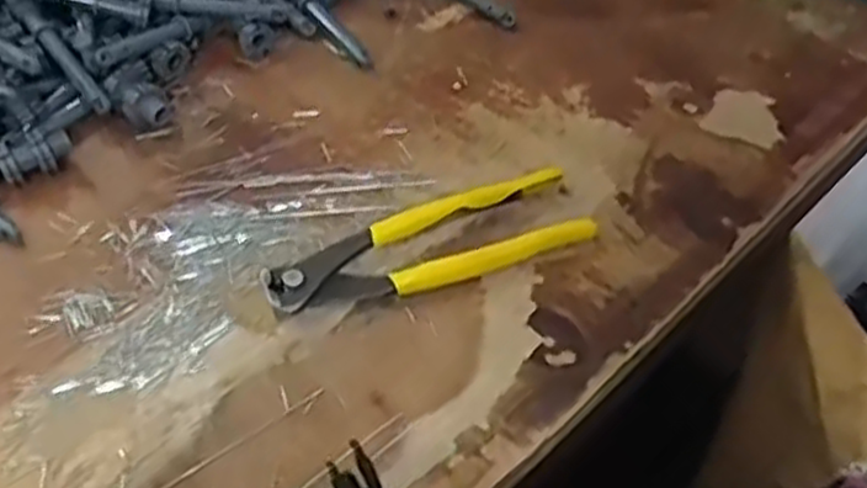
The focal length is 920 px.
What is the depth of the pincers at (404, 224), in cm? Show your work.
Edge pixels: (278, 313), (588, 218)
Actual size ≈ 16.0 cm
Apparent size = √((588 − 278)² + (313 − 218)²) = 324 px
Depth = focal length × actual size ÷ apparent size = 920 × 16.0 ÷ 324 = 45.4 cm
